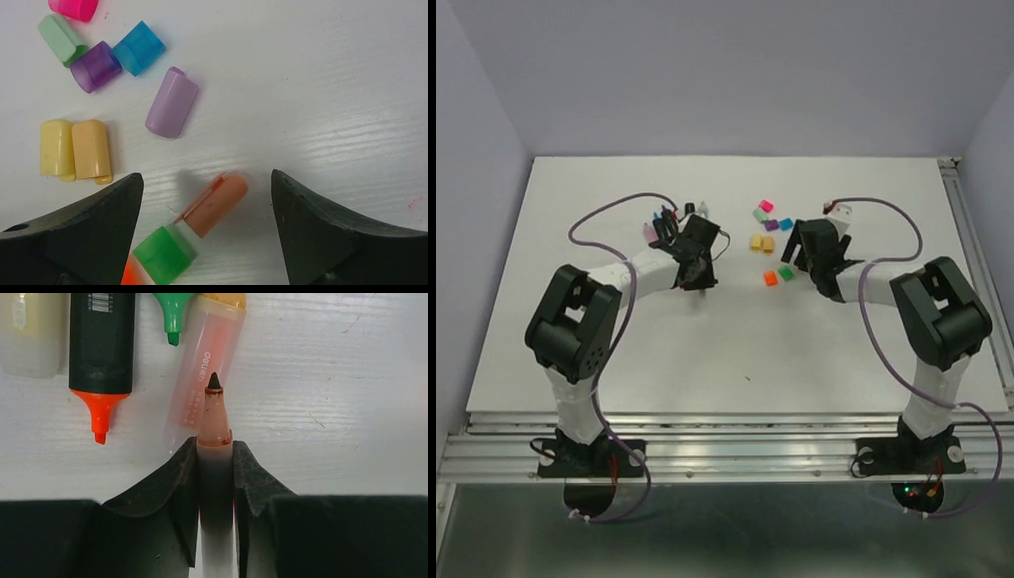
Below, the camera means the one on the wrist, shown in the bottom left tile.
<question>How big is the sideways gap from the hand to the pale yellow barrel at <27, 299>, and which way?
(A) left: 0.08 meters (B) right: 0.08 meters</question>
<answer>A</answer>
<question>please estimate depth for the pastel orange pen at <204, 352>
(A) 0.28 meters (B) 0.14 meters (C) 0.07 meters</question>
<answer>B</answer>
<question>From the tips of the fingers, how far is it to the held pen at <214, 415> (meters)? A rough figure will do.</question>
<answer>0.03 meters.</answer>
